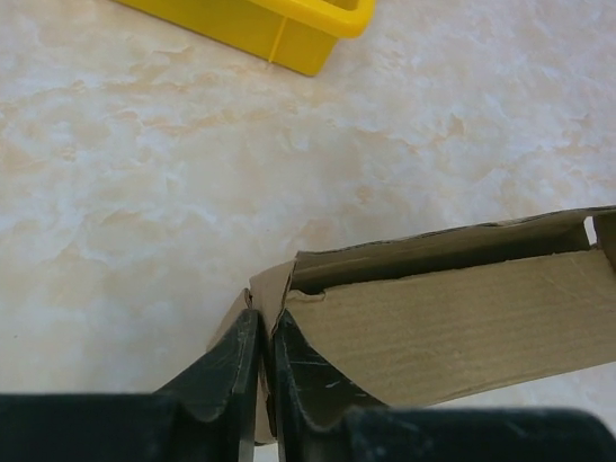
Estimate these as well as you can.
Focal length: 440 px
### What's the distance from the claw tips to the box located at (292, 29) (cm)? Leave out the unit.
21.1

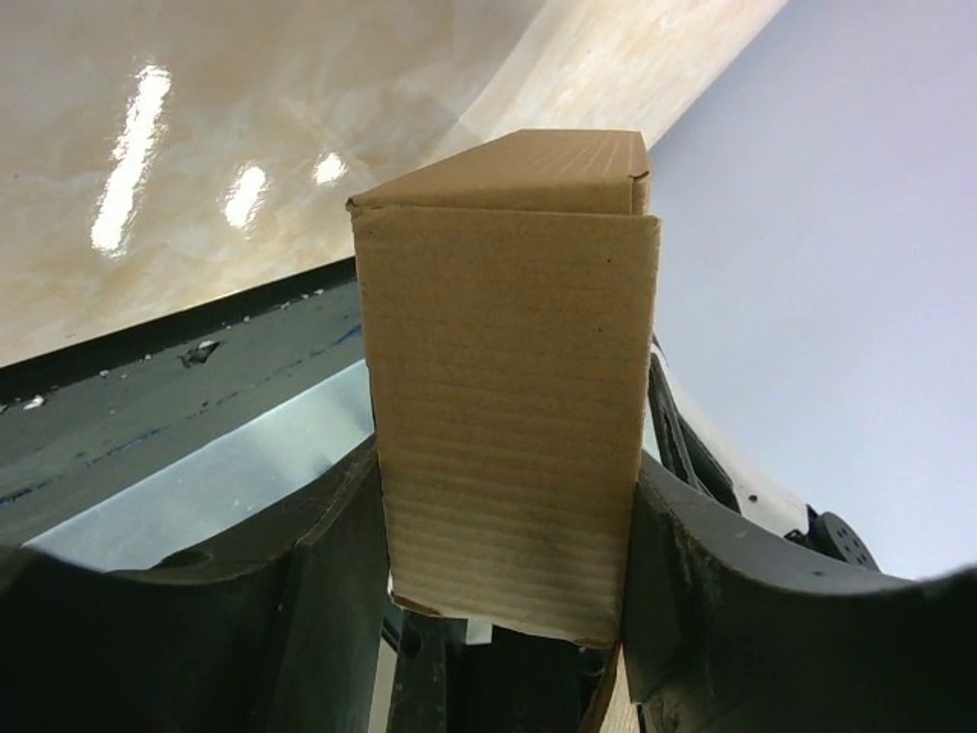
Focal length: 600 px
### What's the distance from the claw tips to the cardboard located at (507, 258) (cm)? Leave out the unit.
6.4

